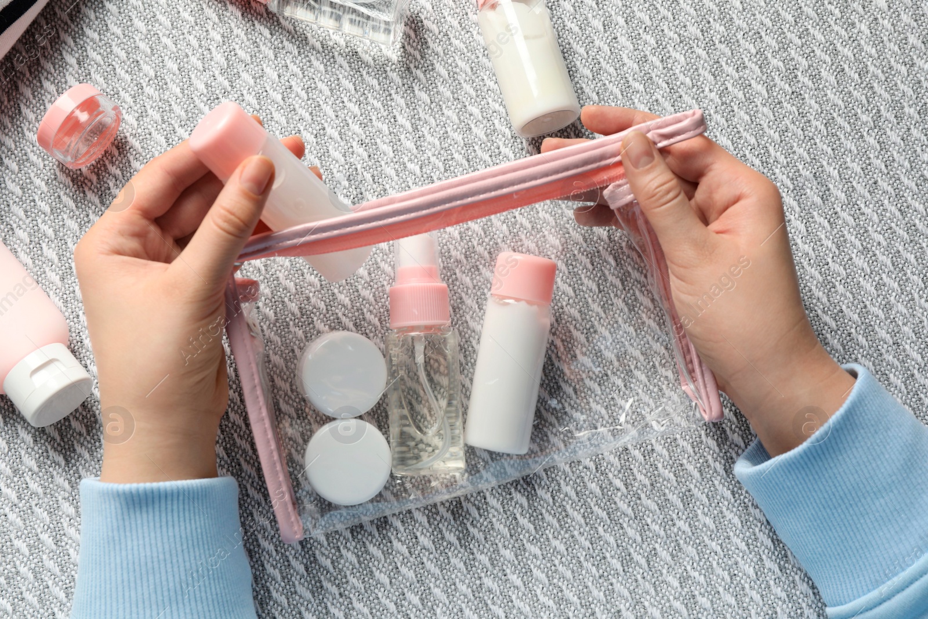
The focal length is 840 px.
Do you know how wide the clear spray bottle near (423, 366) is? I need it in inches. Leave out the unit.
=> 1.2
Roughly how far is the clear spray bottle near (423, 366) from the pink pump nozzle near (419, 285) in the actual scene? I need it in inches. Leave out the unit.
=> 1.6
Judging by the image, how wide do you think the pink pump nozzle near (419, 285) is? I need it in inches. Leave out the unit.
=> 1.0
Which of the two, the pink pump nozzle near (419, 285) or the clear spray bottle near (423, 366), is bigger when measured along its longest axis?
=> clear spray bottle
how long is the thing, the clear plastic cosmetic bag near (575, 359)
I need it in inches. Leave out the unit.
=> 8.0
